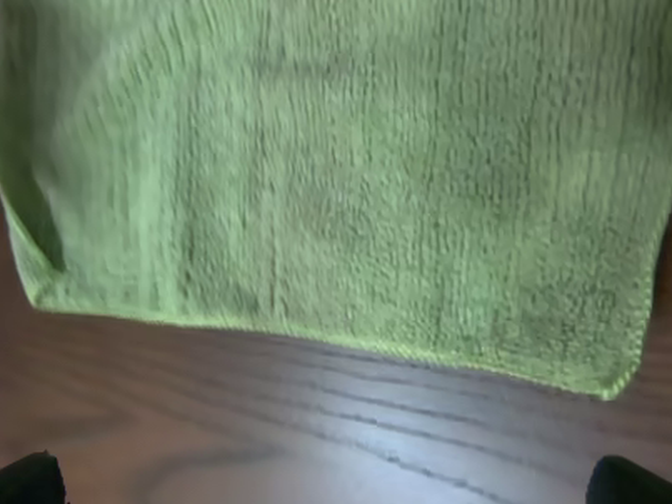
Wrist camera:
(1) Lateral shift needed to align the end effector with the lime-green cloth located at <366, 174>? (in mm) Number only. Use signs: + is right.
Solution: 16
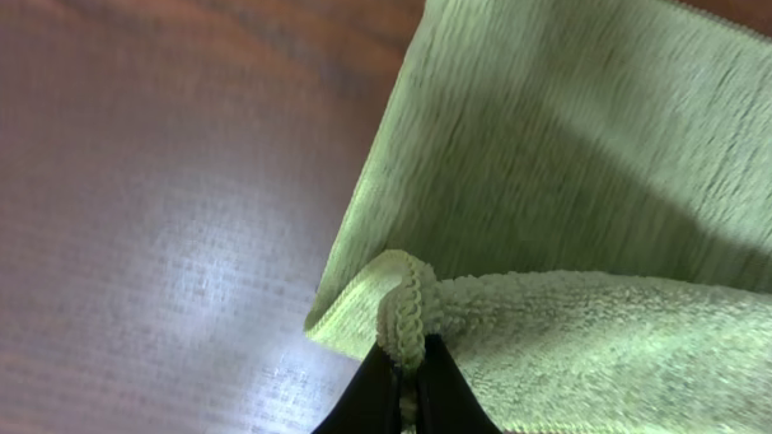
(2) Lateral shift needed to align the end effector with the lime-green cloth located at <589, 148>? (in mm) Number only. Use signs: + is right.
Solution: 62
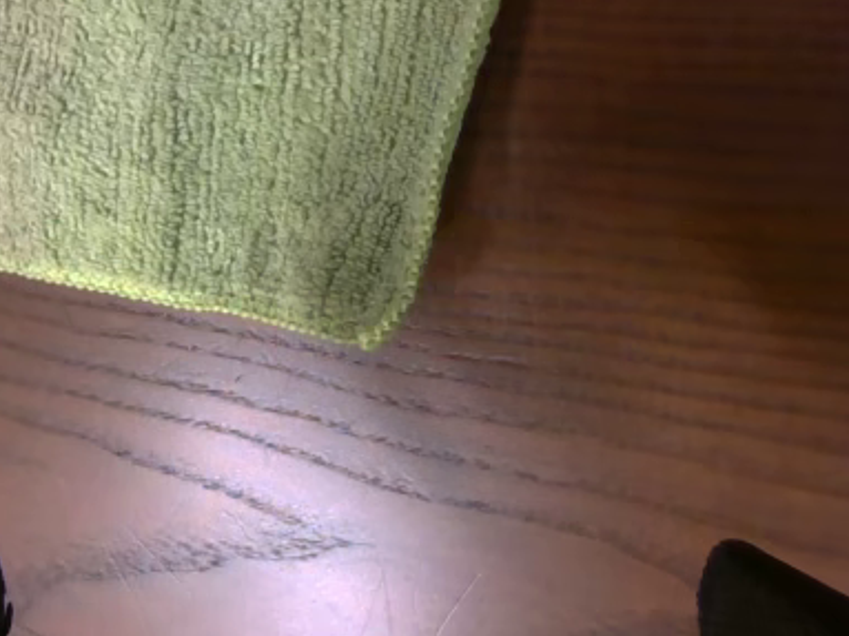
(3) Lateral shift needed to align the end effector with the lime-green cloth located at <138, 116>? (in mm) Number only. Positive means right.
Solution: -46
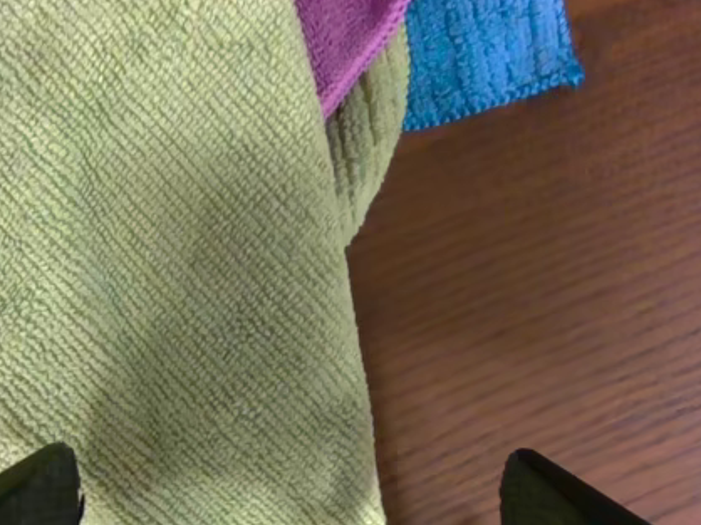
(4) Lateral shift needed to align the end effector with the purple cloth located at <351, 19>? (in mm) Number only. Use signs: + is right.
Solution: 16
